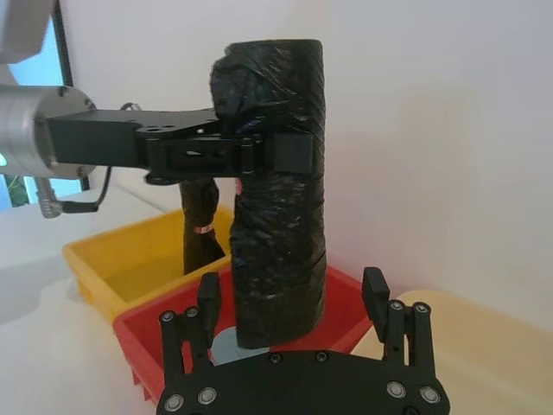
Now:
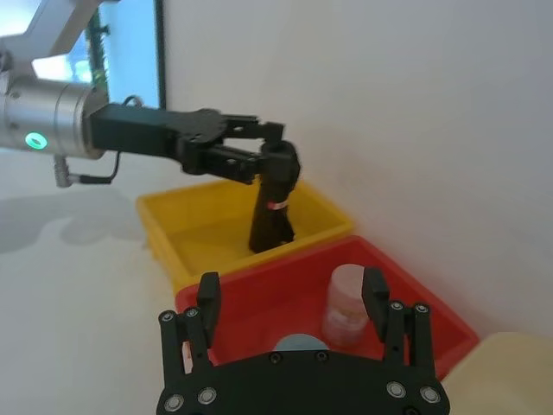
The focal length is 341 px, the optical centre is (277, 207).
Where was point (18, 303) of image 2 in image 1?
out of view
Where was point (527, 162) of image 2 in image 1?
[392, 154]
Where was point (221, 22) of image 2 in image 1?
[131, 80]
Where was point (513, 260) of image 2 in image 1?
[403, 235]
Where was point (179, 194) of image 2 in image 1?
[107, 236]
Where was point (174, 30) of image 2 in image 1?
[85, 92]
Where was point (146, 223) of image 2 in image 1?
[75, 266]
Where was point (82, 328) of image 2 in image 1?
[12, 385]
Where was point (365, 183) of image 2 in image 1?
hidden
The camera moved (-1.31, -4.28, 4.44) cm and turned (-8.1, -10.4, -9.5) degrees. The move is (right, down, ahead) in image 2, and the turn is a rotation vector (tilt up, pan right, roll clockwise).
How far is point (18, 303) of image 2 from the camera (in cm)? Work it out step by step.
Same point in image 1: out of view, so can't triangulate
Estimated depth ≈ 37.0 cm
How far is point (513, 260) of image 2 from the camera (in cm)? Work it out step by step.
Same point in image 1: (403, 235)
Lens distortion: small
With the camera's turn undone = (403, 235) rotated by (8.1, 10.4, 9.5) degrees = (475, 215)
Parallax in y = 215 - 260 = -45 px
Pixels from centre = 215 - 207 = 8 px
Depth = (focal length · move down - pixels from centre · move ahead) / parallax = (341 · (-4.28) - 8 · 4.44) / (-45) = (-1459.48 - 35.52) / (-45) = -1495 / (-45) = 33.2 cm
